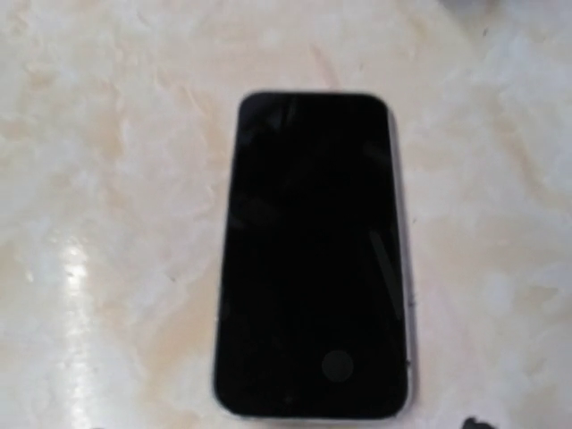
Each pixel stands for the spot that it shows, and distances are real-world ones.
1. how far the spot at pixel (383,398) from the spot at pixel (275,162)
0.106 m
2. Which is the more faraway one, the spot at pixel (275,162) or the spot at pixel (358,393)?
the spot at pixel (275,162)
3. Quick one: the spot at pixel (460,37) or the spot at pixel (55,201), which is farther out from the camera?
the spot at pixel (460,37)
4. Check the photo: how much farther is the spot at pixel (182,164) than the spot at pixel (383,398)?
0.057 m
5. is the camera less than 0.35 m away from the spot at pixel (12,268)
yes
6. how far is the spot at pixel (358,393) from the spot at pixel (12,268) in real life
0.158 m
